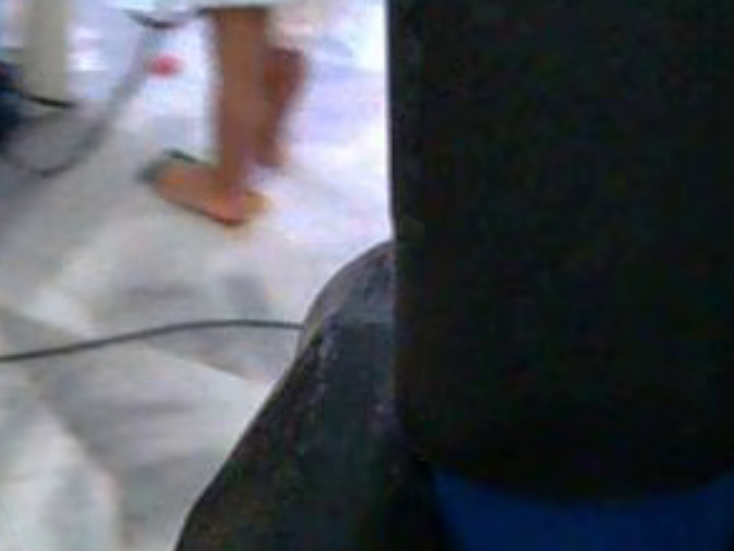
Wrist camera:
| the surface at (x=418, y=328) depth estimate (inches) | 2.4 |
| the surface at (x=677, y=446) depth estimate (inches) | 2.3 |
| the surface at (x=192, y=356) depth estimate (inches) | 41.7 |
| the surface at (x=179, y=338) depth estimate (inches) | 42.2 |
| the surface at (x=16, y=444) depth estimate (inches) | 37.9 |
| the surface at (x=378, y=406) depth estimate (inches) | 2.5 |
